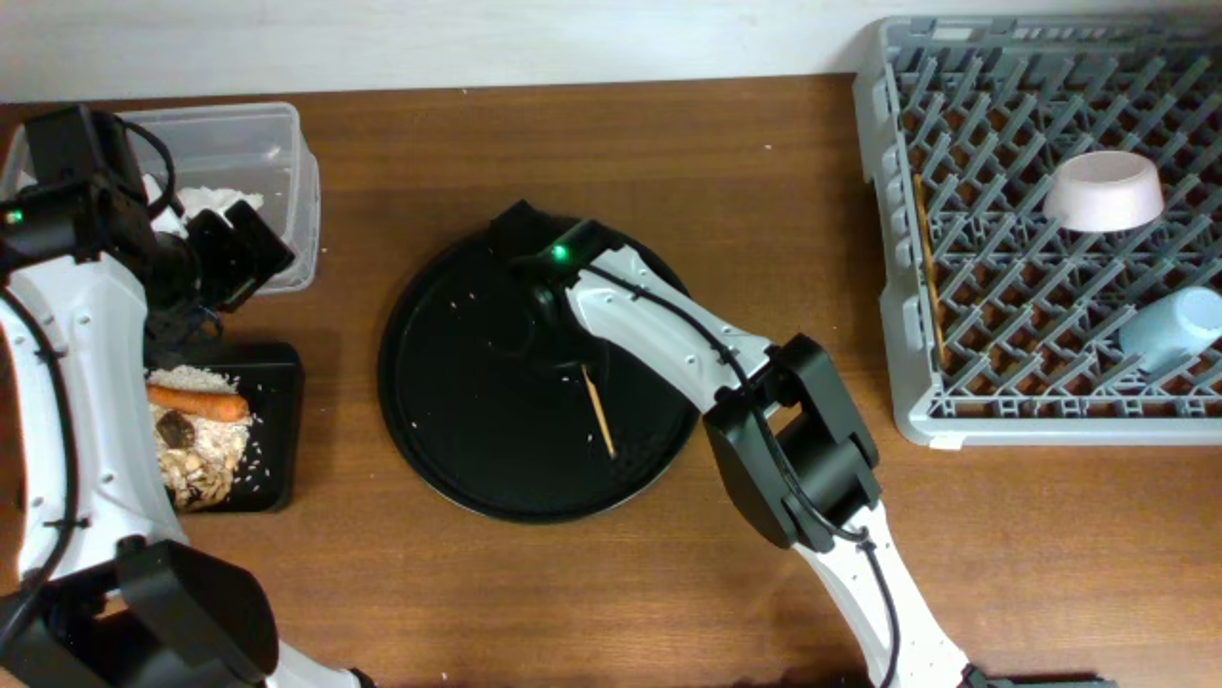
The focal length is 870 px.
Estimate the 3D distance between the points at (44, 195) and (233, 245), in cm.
17.6
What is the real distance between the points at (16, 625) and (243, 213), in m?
0.385
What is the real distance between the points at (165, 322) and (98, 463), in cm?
26.4
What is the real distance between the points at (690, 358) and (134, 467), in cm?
33.4
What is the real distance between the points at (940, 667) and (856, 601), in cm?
10.7
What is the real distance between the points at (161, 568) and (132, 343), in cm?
15.2
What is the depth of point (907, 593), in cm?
63.4
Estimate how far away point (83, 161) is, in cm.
55.8
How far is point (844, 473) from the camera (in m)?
0.581
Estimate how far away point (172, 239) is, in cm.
62.4
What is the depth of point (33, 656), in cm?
40.8
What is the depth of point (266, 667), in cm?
47.5
